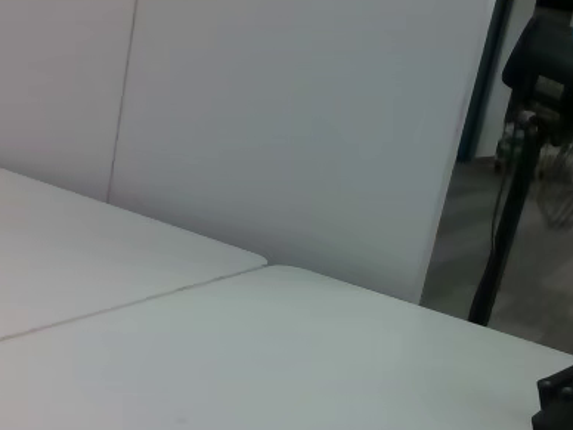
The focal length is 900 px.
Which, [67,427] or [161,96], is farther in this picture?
[161,96]

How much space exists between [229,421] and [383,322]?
0.908 ft

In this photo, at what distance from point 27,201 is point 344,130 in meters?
0.341

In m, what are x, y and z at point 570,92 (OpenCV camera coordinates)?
(0.466, -0.200, 1.488)

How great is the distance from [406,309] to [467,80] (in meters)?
0.230

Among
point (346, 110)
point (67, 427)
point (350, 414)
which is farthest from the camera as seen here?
point (346, 110)

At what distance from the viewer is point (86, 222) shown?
0.918 metres

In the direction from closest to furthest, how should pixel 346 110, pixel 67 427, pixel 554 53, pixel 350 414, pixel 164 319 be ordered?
pixel 67 427 → pixel 350 414 → pixel 164 319 → pixel 346 110 → pixel 554 53

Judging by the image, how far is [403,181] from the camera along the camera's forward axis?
2.968ft

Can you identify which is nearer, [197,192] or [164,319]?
[164,319]

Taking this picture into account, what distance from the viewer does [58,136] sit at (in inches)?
41.91

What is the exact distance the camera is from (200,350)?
0.624 metres

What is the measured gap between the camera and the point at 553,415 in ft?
1.344

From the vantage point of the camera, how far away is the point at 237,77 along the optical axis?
966 mm

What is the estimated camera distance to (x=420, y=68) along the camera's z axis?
0.888 metres

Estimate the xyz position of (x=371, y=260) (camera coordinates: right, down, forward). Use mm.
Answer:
(88, 47, 926)

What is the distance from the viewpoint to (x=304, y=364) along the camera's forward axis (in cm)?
64.0

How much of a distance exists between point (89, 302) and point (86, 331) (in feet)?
0.205

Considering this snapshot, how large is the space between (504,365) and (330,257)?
0.270 meters

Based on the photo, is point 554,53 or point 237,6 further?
point 554,53

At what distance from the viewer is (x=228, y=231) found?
98.8cm

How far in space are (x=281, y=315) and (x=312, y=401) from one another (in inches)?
6.59

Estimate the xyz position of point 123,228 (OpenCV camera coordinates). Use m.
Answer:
(-0.167, 0.014, 0.925)
